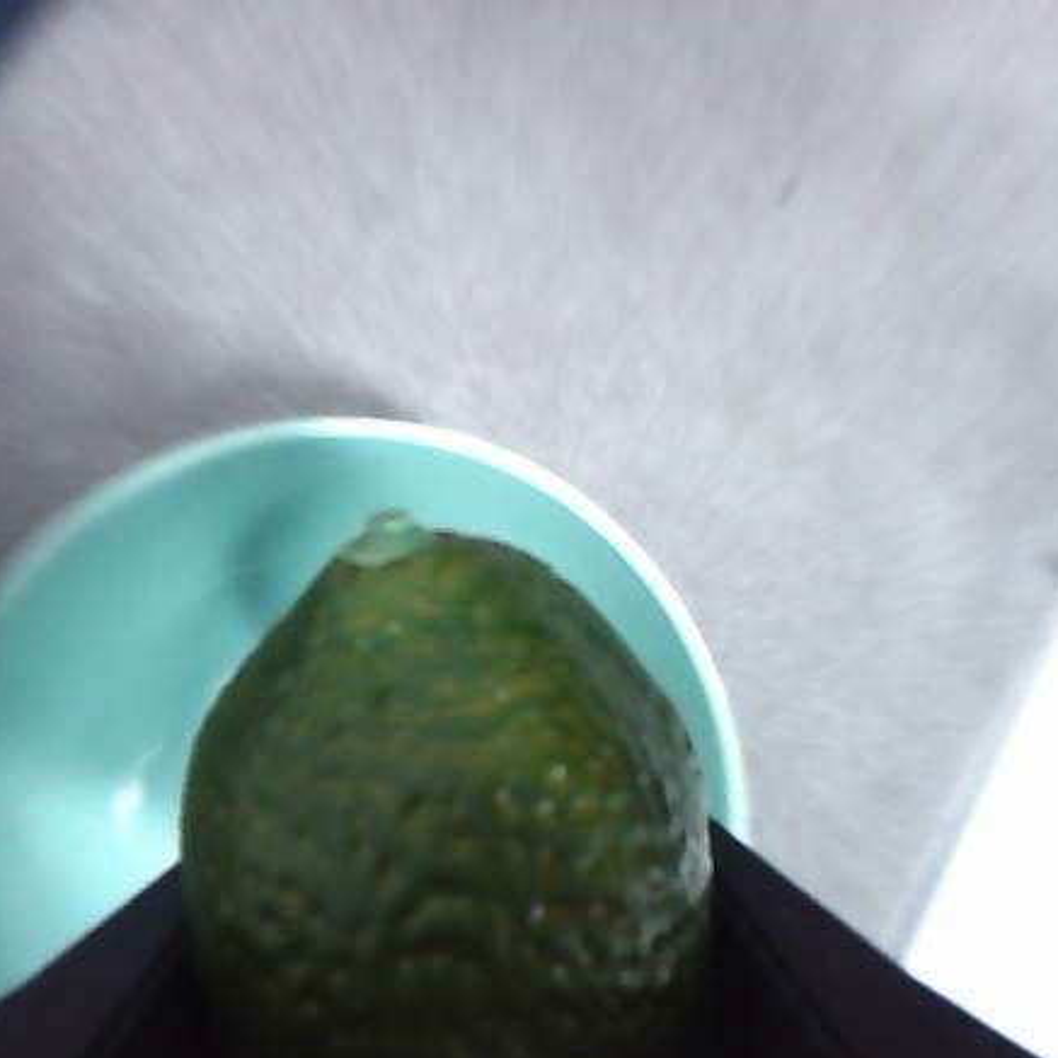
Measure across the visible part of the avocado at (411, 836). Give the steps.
True size ≈ 4.8 cm
Edges: (182, 836), (705, 836)
Size in the image = 705 - 182 = 523 px
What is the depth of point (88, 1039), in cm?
7.9
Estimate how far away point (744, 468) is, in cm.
24.2
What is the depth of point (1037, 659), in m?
0.25
